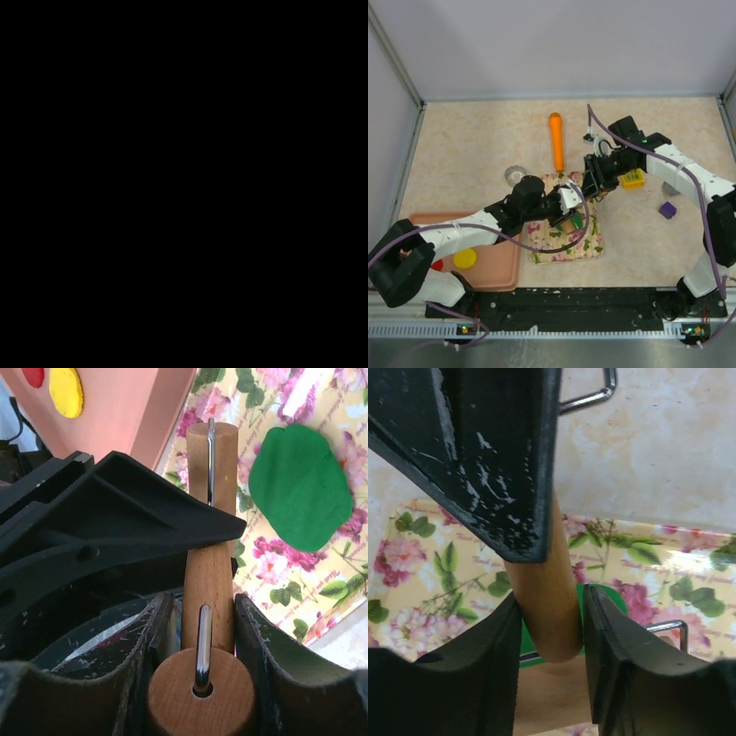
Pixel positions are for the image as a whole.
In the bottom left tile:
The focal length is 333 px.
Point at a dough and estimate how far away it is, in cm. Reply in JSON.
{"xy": [300, 483], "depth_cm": 24.0}
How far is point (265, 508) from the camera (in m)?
0.27
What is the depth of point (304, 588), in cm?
27.6
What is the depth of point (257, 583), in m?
0.31
